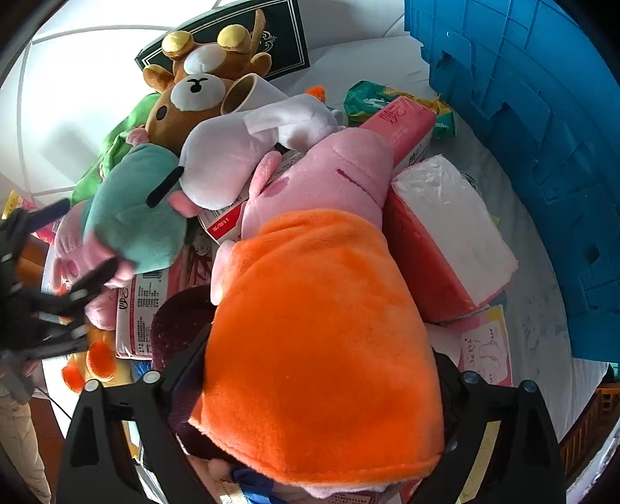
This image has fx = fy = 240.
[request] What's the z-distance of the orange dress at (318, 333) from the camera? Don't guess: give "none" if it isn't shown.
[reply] About 2.7 in from the camera.
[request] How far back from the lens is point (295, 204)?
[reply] That's 4.7 in.
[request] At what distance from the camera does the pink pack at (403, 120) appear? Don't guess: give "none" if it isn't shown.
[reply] Maybe 7.0 in.
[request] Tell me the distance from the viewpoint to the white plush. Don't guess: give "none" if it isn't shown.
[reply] Estimated at 5.5 in.
